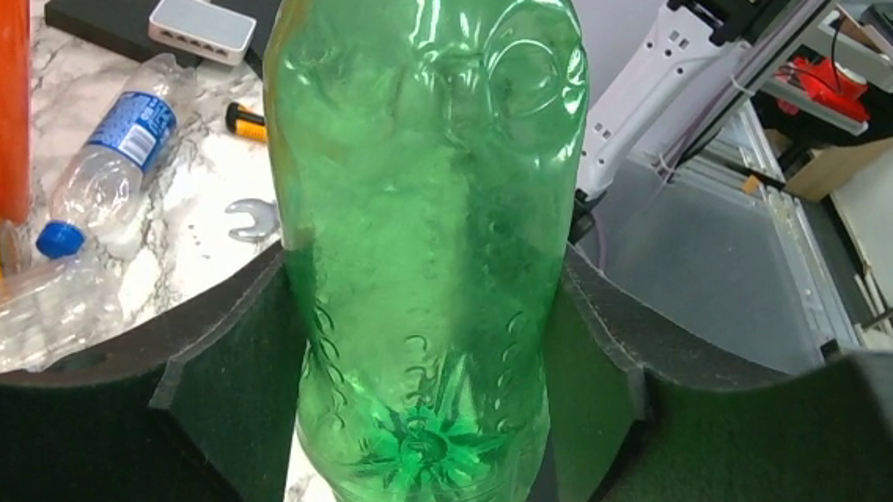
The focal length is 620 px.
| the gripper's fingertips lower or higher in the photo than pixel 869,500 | higher |
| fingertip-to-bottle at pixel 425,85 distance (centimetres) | 6.0 |
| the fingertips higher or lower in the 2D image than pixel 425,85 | lower |
